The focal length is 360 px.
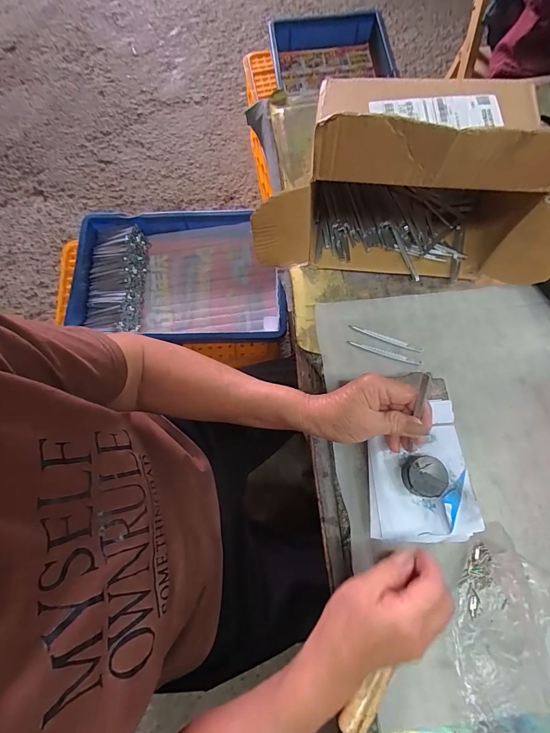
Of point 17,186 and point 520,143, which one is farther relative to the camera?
point 17,186

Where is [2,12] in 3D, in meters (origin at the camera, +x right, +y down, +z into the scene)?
(-0.916, -1.193, 1.198)

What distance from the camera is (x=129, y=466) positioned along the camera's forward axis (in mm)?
291

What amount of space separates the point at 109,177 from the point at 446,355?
1.156 metres

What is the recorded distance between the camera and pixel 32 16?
1204 millimetres

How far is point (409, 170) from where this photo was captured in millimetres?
317

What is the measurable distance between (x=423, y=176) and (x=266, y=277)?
478mm

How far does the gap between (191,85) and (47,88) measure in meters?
0.472

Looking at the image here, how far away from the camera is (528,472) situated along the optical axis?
0.396 metres

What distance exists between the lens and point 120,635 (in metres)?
0.245

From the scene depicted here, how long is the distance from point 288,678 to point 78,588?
0.551 feet

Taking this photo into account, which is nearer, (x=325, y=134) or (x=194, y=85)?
(x=325, y=134)

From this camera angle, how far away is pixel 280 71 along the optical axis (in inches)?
35.35

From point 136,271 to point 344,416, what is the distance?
0.584 meters

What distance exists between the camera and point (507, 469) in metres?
0.398

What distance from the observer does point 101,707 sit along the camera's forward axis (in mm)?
215

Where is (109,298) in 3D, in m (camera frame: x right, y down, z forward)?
(-0.325, -0.133, 0.696)

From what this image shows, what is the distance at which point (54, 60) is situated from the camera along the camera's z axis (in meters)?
1.189

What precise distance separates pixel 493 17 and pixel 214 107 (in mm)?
809

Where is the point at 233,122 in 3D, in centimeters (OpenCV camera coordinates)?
(-13.8, -81.3, 118.5)

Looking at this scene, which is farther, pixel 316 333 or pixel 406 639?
pixel 316 333

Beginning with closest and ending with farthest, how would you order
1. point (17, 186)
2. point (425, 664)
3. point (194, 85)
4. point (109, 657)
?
point (109, 657)
point (425, 664)
point (17, 186)
point (194, 85)

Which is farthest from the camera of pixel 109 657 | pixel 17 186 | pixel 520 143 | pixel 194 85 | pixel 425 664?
pixel 194 85
